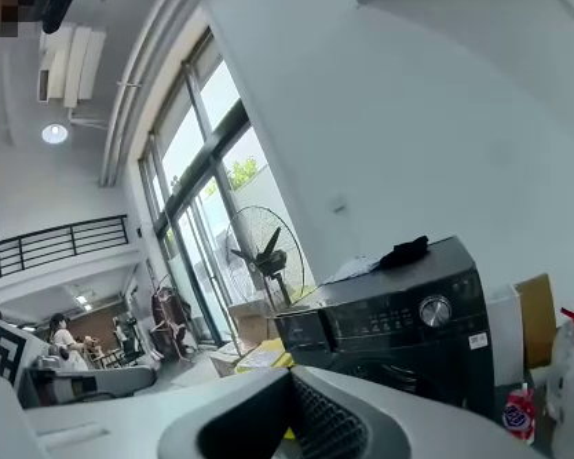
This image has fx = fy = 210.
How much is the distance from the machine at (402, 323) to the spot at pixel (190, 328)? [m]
4.06
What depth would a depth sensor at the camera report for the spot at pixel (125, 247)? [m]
4.14
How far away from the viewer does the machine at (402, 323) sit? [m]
0.40
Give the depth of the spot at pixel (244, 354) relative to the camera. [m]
1.32
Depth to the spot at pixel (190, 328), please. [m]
3.45
